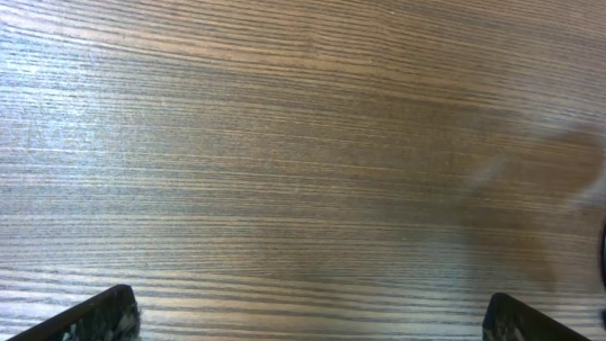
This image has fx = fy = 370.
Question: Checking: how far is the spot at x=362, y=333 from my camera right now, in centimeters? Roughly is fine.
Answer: 23 centimeters

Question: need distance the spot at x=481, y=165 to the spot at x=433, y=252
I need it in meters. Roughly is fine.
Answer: 0.07 meters

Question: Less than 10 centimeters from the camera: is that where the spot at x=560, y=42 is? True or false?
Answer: false

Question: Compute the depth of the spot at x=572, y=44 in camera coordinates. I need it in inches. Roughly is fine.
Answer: 10 inches

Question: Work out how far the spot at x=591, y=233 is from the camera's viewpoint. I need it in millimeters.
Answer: 257 millimeters

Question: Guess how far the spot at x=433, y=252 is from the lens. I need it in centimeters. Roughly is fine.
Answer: 24 centimeters

